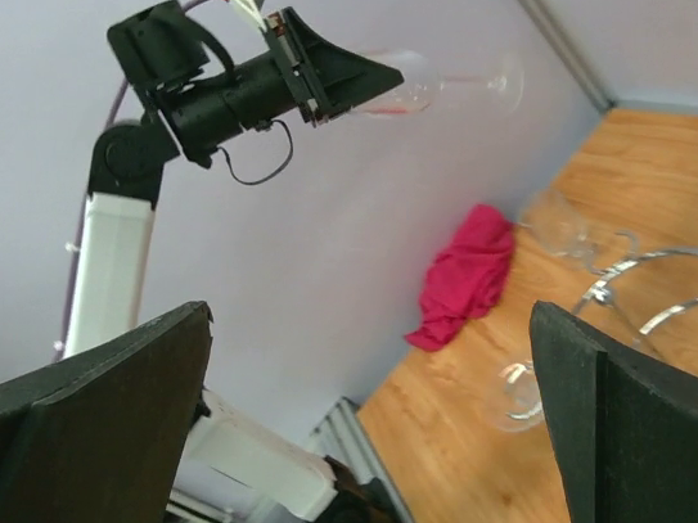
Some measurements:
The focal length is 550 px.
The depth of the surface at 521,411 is 70.8 cm.
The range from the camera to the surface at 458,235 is 95.6 cm.
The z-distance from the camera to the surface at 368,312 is 98.7 cm.
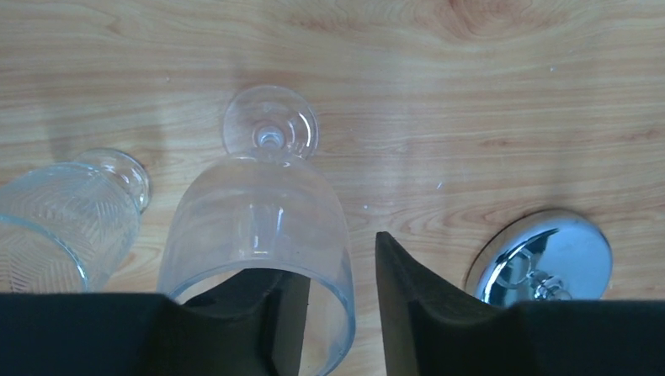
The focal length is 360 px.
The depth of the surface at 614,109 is 29.8 cm.
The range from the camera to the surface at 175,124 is 25.2 cm.
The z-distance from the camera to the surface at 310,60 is 24.9 cm.
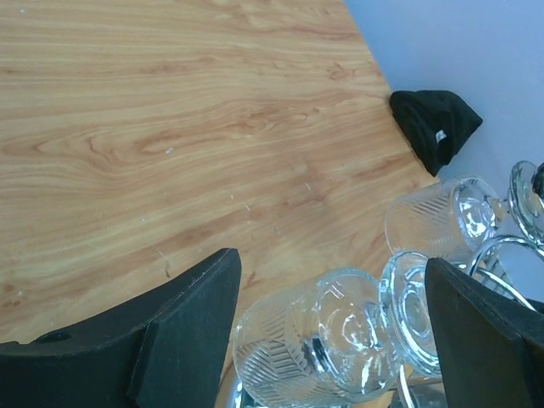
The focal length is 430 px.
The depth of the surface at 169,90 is 46.0 cm.
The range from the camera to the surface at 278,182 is 50.6 cm.
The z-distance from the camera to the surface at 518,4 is 68.0 cm.
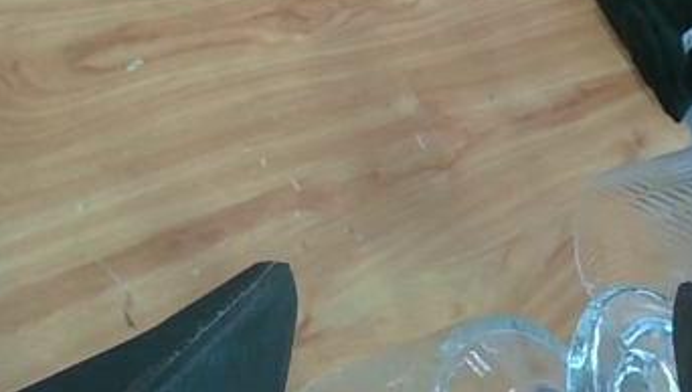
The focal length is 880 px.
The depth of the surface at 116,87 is 41.9 cm.
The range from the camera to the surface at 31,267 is 36.4 cm.
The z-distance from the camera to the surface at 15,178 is 37.4 cm.
